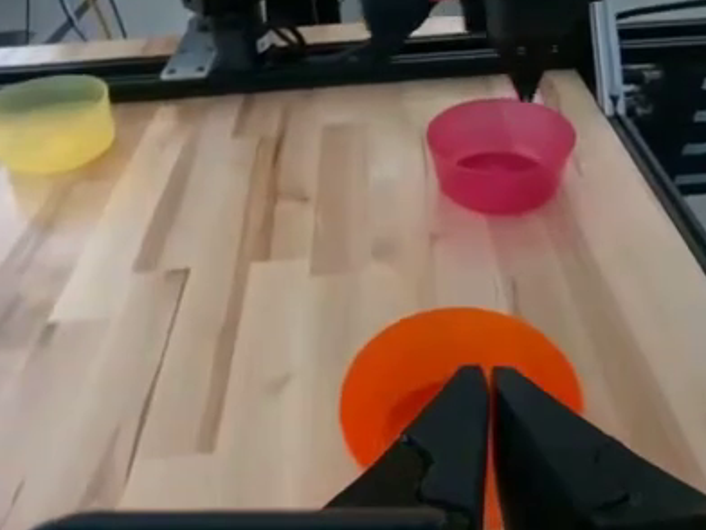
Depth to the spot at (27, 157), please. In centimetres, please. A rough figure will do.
65 cm

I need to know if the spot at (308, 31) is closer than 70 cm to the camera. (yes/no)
no

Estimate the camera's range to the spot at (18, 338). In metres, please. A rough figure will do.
0.48 m

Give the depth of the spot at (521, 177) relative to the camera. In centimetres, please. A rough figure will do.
47 cm

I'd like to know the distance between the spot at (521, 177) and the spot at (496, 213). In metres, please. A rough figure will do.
0.04 m

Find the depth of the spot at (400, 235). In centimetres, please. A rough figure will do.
49 cm

